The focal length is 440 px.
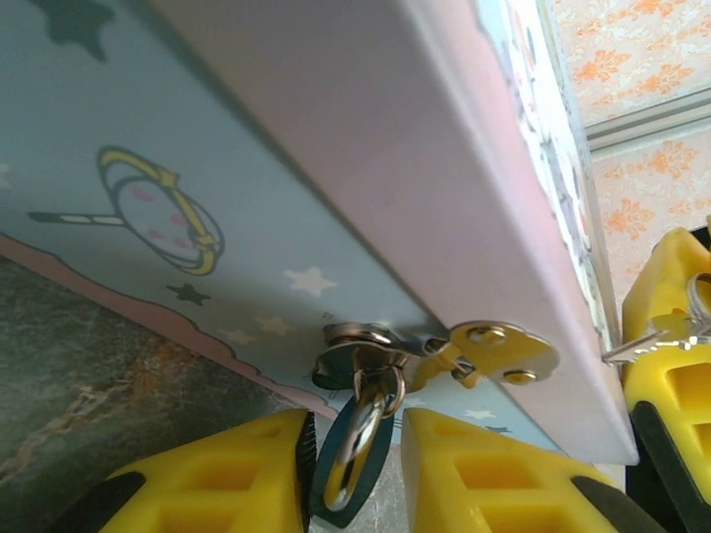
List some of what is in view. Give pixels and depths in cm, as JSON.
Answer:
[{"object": "padlock", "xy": [339, 472], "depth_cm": 7.0}]

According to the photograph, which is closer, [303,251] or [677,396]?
[303,251]

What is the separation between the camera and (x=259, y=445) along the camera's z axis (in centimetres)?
7.3

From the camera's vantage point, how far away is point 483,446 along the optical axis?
0.237ft

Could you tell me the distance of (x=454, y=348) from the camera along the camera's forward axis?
2.54 inches

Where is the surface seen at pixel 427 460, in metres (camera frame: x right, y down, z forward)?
(0.012, 0.030, 0.068)

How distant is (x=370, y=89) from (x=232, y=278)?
0.117 ft

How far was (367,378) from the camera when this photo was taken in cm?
7.4

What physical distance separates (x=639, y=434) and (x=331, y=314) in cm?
8.4

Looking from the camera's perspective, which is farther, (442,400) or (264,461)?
(442,400)

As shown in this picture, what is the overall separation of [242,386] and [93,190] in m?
0.06

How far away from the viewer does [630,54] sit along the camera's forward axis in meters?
0.50

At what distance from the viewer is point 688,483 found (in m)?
0.10

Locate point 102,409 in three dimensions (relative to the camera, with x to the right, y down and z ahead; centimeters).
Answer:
(-4.3, 2.5, 7.5)

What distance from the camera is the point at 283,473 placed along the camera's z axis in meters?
0.06

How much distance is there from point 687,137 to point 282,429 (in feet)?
2.33

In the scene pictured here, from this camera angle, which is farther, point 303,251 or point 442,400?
point 442,400

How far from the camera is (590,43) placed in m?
0.48
